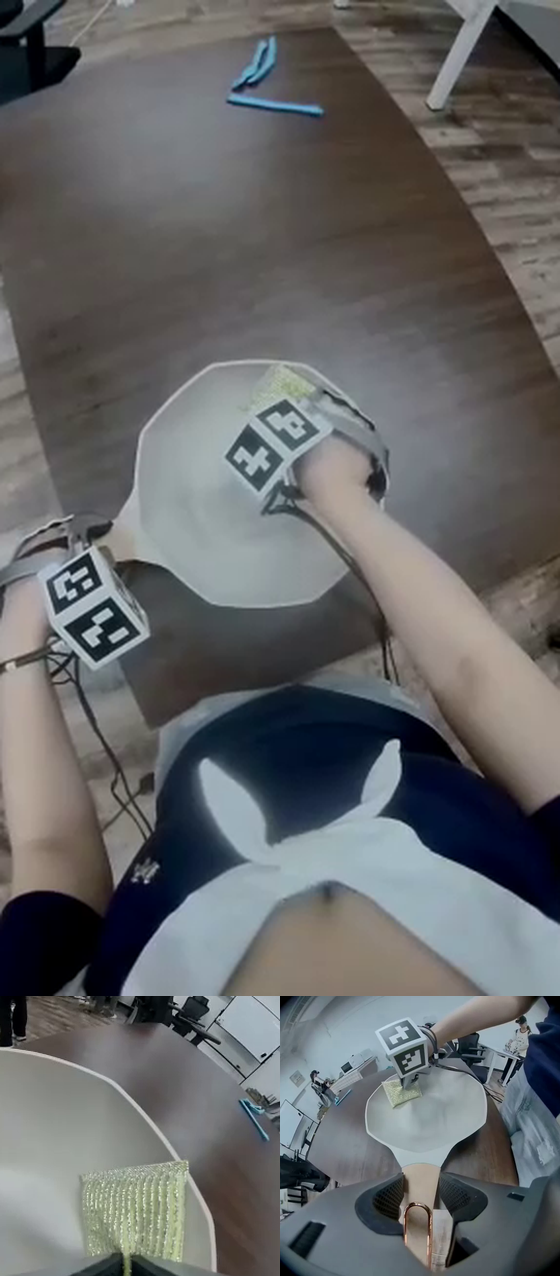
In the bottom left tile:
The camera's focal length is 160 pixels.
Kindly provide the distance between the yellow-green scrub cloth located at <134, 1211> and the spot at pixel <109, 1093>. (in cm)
About 8.8 cm.
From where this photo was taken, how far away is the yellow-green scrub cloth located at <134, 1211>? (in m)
Around 0.104 m.
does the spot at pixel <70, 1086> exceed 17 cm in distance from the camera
No
